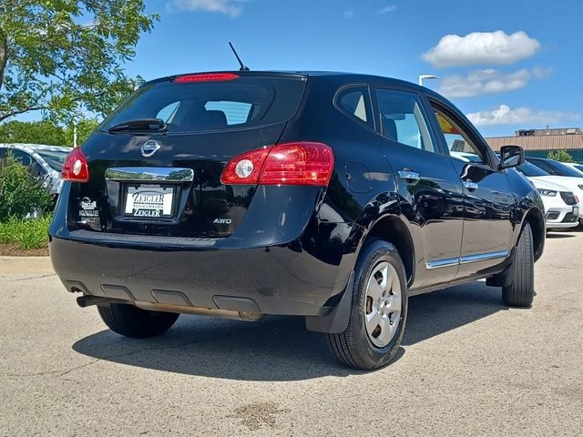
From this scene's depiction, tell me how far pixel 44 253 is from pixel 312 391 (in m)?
5.98

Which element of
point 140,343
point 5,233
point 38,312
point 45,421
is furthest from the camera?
point 5,233

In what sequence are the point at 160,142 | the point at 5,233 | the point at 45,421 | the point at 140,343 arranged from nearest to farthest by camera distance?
1. the point at 45,421
2. the point at 160,142
3. the point at 140,343
4. the point at 5,233

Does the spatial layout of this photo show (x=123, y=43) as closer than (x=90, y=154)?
No

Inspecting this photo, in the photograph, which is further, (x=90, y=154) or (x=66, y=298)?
(x=66, y=298)

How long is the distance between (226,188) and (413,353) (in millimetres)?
1817

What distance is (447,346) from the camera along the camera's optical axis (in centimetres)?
498

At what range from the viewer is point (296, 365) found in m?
4.41

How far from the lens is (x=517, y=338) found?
5.26 meters

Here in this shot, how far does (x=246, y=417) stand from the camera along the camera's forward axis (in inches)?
137

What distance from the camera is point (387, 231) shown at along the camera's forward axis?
14.8 ft

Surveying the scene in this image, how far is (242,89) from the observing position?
13.9ft

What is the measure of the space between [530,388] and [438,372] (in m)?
0.53

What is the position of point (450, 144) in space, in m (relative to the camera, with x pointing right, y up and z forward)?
(1.21, 0.57, 5.55)

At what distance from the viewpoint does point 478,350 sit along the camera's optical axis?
4.88 meters

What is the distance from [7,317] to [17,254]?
3.27 metres

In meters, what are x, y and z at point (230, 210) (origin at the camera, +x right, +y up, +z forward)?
(-0.32, 0.04, 3.77)

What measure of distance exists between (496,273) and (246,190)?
3.10 meters

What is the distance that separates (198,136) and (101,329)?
84.6 inches

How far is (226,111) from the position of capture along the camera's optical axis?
13.7 ft

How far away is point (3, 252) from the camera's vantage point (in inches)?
353

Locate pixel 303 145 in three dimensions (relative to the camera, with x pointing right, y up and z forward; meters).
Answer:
(0.06, 0.39, 3.83)

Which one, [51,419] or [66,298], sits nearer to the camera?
[51,419]
